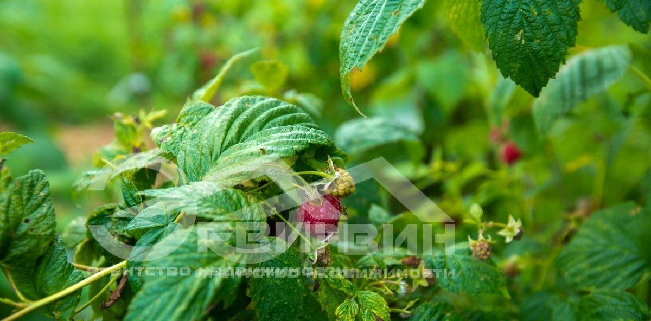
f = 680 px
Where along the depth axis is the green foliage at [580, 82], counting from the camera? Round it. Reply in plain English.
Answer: Depth: 46 centimeters.
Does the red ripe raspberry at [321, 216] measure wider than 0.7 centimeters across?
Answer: yes
